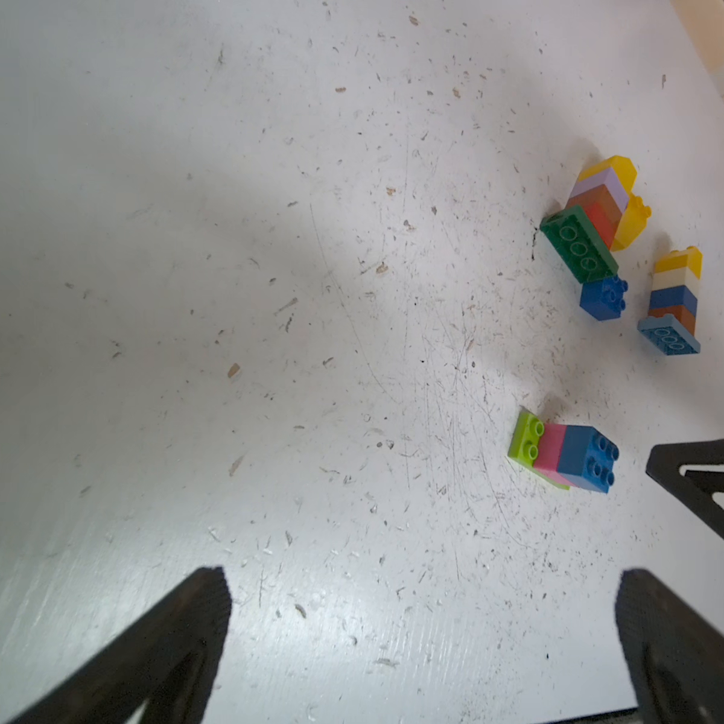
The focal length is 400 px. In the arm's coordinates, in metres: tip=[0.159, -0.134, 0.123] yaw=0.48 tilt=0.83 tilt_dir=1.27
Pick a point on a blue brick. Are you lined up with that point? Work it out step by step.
Blue brick: pixel (604, 297)
Where the gripper would land if it went straight down: (269, 498)
Offset right in the picture ≈ 0.253 m
Offset up in the picture ≈ 0.118 m
Picture right, in the arm's axes = (cos(yaw), sin(yaw)) = (cos(0.48), sin(0.48)) = (0.887, 0.462)
Picture up, in the arm's axes = (-sin(yaw), cos(yaw)) = (-0.462, 0.887)
Move = offset right · picture right + offset up · picture up = 0.253 · (0.887, 0.462) + 0.118 · (-0.462, 0.887) = (0.170, 0.222) m
Goal = tip + move = (0.159, -0.134) + (0.170, 0.222) = (0.329, 0.088) m
Length of the move = √(0.170² + 0.222²) = 0.280 m
Lined up (within 0.02 m)? 0.280 ≥ 0.02, so no
